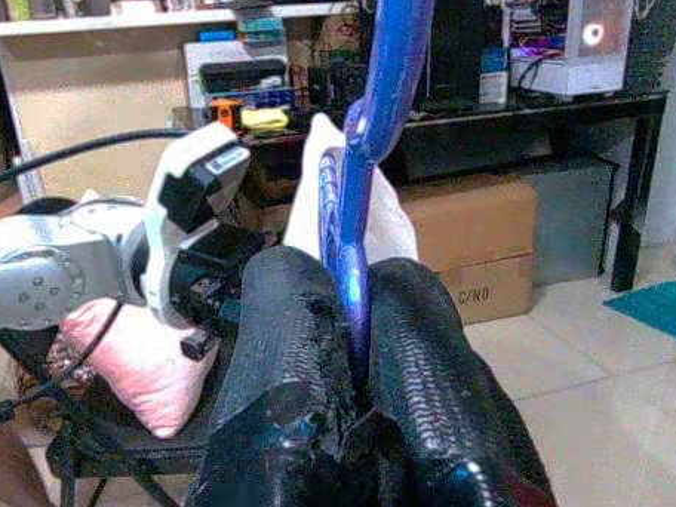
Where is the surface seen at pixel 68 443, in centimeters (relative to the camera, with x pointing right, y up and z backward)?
(-41.1, -29.1, -89.3)

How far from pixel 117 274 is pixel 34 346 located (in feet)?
1.800

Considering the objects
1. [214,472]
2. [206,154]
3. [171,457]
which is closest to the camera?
[214,472]

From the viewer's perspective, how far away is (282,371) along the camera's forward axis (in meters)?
0.065

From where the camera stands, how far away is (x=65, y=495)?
3.083 ft

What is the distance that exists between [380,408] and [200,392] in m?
0.996

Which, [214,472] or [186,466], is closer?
[214,472]

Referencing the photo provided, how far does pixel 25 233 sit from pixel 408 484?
354mm

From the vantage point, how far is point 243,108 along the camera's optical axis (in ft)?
5.538

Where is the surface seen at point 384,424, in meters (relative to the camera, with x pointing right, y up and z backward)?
(0.005, -0.018, -0.065)

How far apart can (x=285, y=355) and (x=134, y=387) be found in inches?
36.85

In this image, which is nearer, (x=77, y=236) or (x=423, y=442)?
(x=423, y=442)

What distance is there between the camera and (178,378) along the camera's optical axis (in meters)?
0.949

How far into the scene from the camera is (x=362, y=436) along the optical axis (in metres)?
0.063

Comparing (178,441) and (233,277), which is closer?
(233,277)

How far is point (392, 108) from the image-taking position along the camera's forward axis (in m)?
0.069

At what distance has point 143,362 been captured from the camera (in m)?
0.921

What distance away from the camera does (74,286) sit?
368 mm

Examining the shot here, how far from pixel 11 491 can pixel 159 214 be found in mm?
1013

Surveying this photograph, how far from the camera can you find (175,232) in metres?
0.335

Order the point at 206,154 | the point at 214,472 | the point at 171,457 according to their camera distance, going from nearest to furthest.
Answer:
1. the point at 214,472
2. the point at 206,154
3. the point at 171,457

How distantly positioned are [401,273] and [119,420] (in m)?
0.998

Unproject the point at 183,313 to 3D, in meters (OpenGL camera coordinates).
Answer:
(-0.091, -0.035, -0.346)
